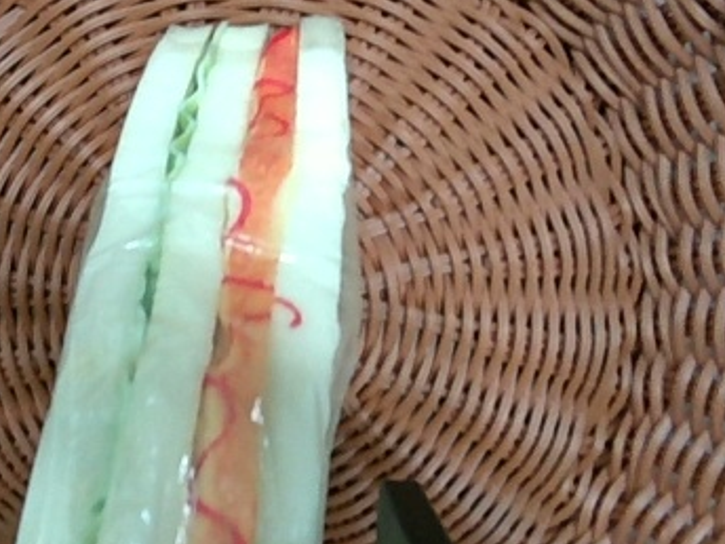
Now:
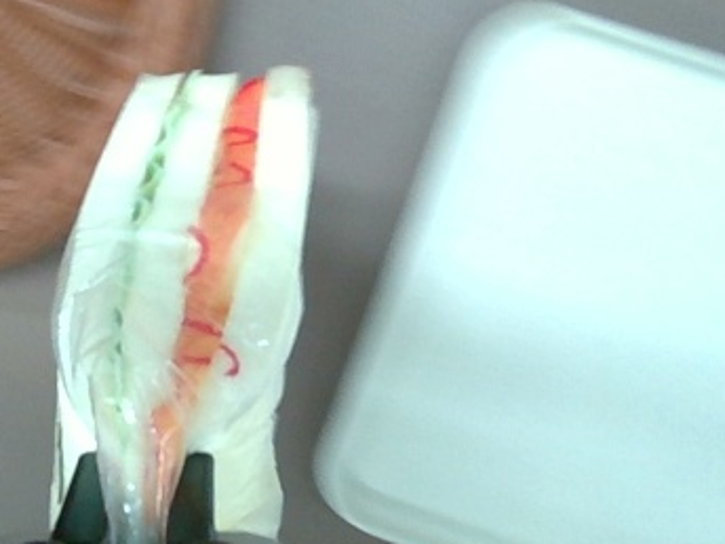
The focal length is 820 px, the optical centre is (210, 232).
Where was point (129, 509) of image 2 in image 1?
moved
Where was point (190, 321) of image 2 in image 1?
moved
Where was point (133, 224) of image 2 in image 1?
moved
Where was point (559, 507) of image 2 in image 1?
out of view
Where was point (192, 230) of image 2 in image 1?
moved
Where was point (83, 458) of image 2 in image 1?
on the gripper
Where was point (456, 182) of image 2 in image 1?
out of view
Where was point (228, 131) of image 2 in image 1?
moved
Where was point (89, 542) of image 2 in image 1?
on the gripper
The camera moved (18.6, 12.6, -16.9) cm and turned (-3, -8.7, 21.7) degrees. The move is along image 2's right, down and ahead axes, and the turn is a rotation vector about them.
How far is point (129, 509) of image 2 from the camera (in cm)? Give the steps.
Same point in image 1: it moved, so can't triangulate
Depth by eye ≈ 14.4 cm
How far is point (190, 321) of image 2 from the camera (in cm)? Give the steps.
Same point in image 1: it moved, so can't triangulate
Depth by eye ≈ 16.9 cm
